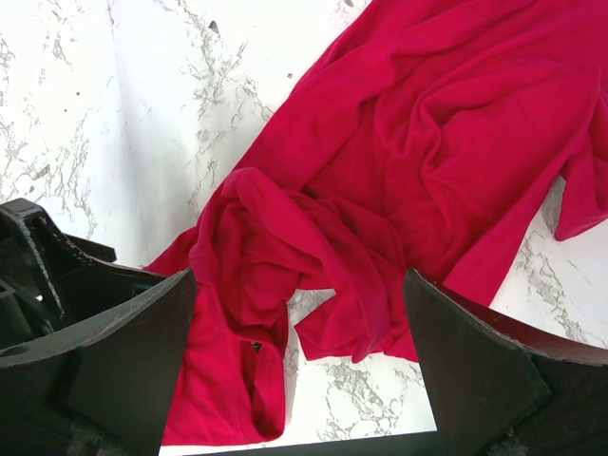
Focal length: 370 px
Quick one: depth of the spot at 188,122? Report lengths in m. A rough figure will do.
0.35 m
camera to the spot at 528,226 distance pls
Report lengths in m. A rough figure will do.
0.26 m
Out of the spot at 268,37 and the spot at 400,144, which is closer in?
the spot at 400,144
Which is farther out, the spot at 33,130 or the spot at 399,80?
the spot at 33,130
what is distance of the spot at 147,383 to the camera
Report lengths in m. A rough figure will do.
0.10 m
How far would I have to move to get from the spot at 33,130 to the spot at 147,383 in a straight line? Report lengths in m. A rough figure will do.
0.42 m
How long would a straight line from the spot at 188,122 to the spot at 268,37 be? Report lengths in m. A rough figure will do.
0.11 m
